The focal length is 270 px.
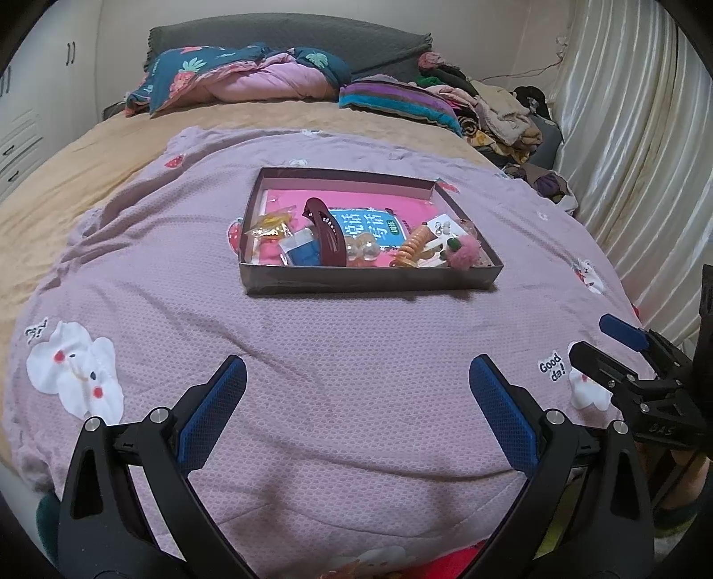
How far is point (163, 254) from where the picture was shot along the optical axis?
0.26 meters

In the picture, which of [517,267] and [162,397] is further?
[517,267]

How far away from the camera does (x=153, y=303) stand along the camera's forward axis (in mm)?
213

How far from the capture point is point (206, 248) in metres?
0.28

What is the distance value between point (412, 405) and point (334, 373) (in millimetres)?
68

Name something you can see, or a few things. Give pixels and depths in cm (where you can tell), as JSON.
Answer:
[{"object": "shallow dark box", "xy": [369, 278], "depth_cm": 26.8}, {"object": "blue packet", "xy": [305, 252], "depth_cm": 26.5}, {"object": "pink pompom", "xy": [465, 252], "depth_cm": 26.6}, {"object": "curtain", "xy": [646, 156]}, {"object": "orange spiral hair tie", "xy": [411, 247]}]

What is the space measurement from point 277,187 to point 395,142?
0.50m

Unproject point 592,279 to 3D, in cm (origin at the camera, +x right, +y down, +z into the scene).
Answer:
(49.5, -0.9, 41.7)

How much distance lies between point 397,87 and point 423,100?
13.7cm

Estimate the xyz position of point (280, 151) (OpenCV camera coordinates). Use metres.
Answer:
(-0.155, -0.270, 0.498)

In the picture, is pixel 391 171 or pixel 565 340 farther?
pixel 391 171

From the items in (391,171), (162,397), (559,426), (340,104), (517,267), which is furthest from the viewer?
(340,104)

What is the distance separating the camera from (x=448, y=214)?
42.3cm

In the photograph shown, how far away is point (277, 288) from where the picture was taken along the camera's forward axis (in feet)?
0.84

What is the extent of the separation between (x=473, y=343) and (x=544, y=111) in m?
2.27

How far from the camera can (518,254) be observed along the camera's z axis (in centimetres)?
39.8

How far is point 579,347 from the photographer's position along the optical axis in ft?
0.41

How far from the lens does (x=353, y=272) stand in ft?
0.84
